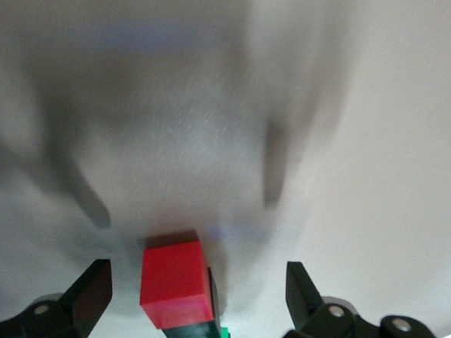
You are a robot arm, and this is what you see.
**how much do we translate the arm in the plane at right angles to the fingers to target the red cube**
left: 1.2 cm and down: 0.1 cm

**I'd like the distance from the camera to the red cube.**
around 15.5 cm

